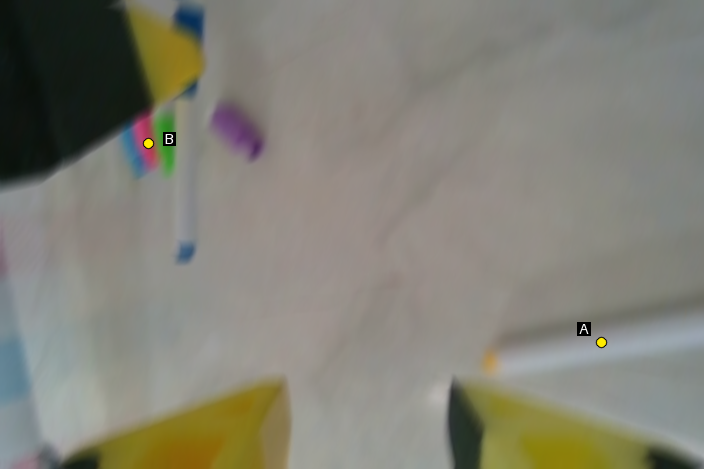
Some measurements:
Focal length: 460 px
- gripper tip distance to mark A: 9.6 centimeters
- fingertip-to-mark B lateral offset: 14.0 centimeters left
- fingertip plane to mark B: 22.1 centimeters
